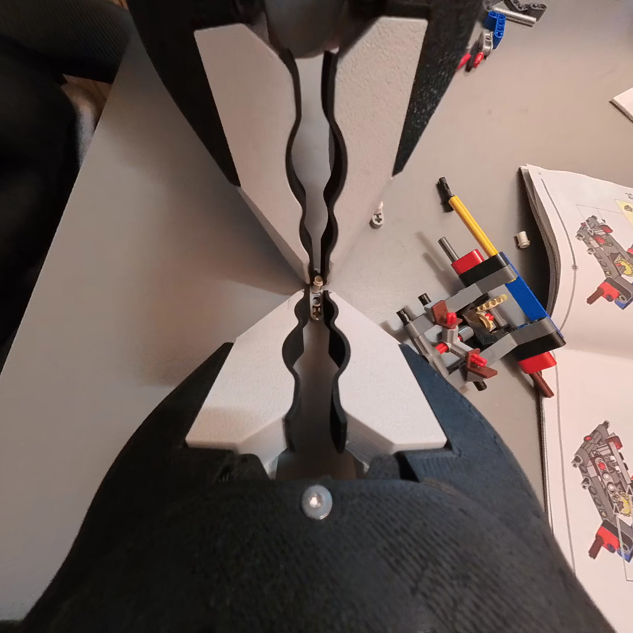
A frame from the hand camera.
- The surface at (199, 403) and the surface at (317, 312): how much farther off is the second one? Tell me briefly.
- 8.0 cm, approximately.
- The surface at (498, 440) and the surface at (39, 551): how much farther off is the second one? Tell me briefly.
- 5.1 cm, approximately.
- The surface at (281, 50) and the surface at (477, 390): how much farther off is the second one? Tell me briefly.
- 7.0 cm, approximately.
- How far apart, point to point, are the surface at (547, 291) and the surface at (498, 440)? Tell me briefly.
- approx 15.1 cm
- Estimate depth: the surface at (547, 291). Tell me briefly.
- Maybe 16.7 cm.
